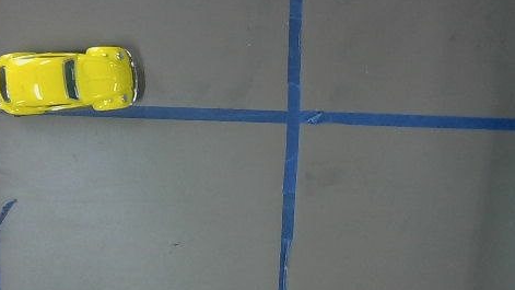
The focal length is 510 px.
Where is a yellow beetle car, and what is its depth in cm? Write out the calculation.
Position in the image: (30, 83)
Edges: (60, 52), (63, 108)
Span in the image = √((63 − 60)² + (108 − 52)²) = 56 px
Real span ≈ 4.0 cm
Distance from the camera = focal length × real span ÷ span in the image = 510 × 4.0 ÷ 56 = 36.4 cm
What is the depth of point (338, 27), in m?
0.398
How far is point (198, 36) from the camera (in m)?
0.398
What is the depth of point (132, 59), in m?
0.401
